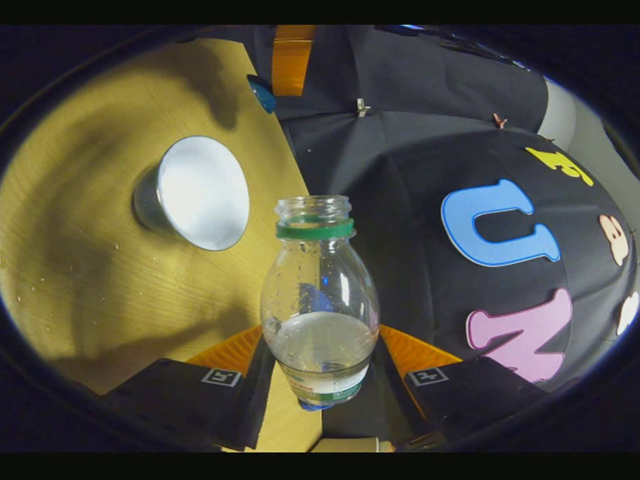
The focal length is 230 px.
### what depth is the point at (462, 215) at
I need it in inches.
17.8 inches.

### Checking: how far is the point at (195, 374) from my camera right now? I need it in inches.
2.5 inches.

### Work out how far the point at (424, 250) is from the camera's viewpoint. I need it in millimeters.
500 millimeters.

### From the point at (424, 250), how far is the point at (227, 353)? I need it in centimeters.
50.9 centimeters.

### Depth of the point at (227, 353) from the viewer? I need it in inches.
3.6 inches.

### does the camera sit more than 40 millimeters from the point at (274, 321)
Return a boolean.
True

